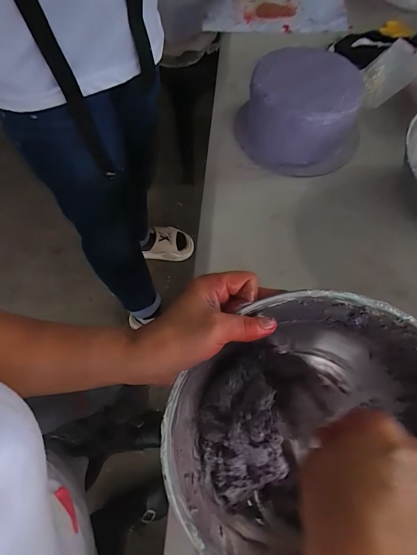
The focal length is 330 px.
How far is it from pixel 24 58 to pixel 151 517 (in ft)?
3.36

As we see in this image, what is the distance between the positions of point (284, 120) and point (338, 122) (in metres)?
0.07

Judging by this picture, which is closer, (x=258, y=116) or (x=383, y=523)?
(x=383, y=523)

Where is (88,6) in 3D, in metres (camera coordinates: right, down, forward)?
(-0.143, -0.323, 0.399)

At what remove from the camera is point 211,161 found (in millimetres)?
515

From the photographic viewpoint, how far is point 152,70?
1.618 feet

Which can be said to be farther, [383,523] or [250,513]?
[250,513]

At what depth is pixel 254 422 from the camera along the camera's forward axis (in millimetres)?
274

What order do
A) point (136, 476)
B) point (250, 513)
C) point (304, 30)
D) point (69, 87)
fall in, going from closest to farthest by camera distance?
point (250, 513) → point (69, 87) → point (304, 30) → point (136, 476)

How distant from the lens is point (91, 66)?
0.47 m

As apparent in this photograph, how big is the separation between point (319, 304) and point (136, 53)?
41.6 cm

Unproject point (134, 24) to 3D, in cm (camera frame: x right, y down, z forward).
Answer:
(-9.4, -32.2, 42.4)

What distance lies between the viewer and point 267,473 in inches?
11.81

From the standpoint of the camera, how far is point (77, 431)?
0.41 m

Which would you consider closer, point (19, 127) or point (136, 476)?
point (19, 127)

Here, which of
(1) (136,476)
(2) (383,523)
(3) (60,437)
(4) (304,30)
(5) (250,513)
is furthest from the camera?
(1) (136,476)

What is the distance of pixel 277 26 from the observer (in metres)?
0.62

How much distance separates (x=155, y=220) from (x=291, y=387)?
46.95 inches

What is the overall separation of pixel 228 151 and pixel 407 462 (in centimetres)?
45.3

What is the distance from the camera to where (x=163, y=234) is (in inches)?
46.36

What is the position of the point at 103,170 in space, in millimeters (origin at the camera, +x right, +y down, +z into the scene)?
(-187, -191, 595)

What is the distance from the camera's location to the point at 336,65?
45.1 cm

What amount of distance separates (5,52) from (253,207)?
36.9 cm
